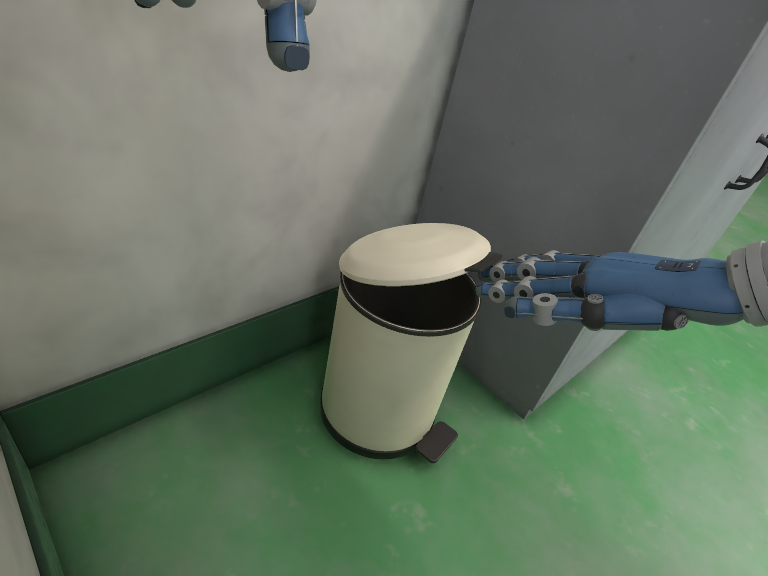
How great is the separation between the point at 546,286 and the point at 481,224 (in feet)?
1.350

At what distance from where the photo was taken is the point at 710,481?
101.3cm

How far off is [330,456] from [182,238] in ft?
1.594

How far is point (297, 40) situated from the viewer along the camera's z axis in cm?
28.2

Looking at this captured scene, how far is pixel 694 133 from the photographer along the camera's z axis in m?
0.651

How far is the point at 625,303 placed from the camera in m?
0.512

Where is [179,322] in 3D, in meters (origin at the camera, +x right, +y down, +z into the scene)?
(-0.363, 0.061, 0.819)

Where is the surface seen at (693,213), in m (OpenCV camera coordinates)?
(0.652, -0.157, 0.971)

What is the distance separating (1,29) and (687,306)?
0.755 m

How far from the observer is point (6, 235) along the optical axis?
563 millimetres

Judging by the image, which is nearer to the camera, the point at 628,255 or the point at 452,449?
the point at 628,255

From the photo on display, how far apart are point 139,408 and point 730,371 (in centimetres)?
153.9

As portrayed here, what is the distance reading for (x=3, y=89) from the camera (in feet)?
1.594

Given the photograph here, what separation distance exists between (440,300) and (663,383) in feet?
2.464

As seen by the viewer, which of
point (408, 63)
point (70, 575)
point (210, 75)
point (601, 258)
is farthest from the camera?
point (408, 63)

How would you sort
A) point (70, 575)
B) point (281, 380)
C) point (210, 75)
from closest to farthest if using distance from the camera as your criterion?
1. point (210, 75)
2. point (70, 575)
3. point (281, 380)

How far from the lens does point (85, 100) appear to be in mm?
540

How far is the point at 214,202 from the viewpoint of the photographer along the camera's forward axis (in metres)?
0.730

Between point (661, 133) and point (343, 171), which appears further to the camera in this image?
point (343, 171)

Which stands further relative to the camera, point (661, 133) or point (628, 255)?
point (661, 133)

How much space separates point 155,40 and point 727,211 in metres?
1.485

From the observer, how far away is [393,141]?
92.4cm

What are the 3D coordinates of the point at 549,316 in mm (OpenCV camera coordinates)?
(197, 34, 550)
